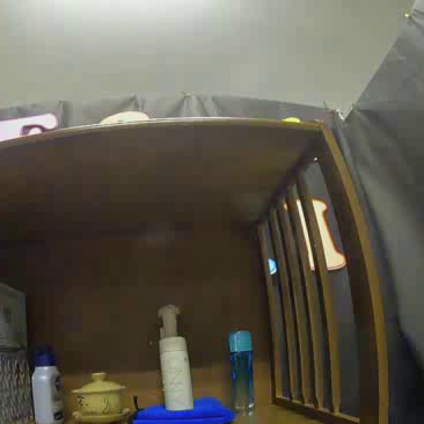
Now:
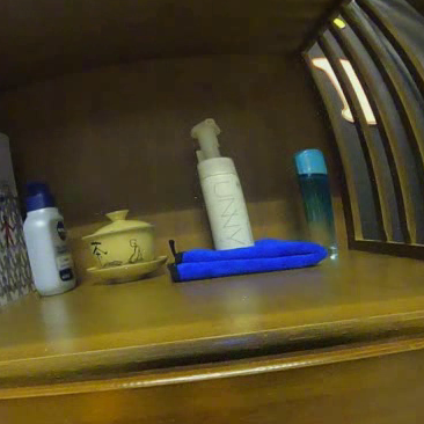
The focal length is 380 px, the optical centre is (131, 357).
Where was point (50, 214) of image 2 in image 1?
[51, 371]
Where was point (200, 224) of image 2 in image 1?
[158, 384]
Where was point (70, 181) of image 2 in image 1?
[67, 335]
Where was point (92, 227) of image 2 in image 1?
[79, 380]
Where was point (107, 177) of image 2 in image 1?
[95, 336]
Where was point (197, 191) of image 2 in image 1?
[157, 361]
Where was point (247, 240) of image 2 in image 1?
[187, 401]
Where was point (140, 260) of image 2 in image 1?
[110, 412]
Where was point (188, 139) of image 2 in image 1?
[156, 316]
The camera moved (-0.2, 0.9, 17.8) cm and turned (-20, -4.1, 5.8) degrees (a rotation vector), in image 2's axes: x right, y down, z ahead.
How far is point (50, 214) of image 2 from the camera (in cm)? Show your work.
In image 1: (51, 371)
Lens distortion: too large to triangulate
Depth by eye: about 35.4 cm
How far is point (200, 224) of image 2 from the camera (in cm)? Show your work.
In image 1: (158, 384)
Lens distortion: too large to triangulate
Depth by eye: about 45.1 cm
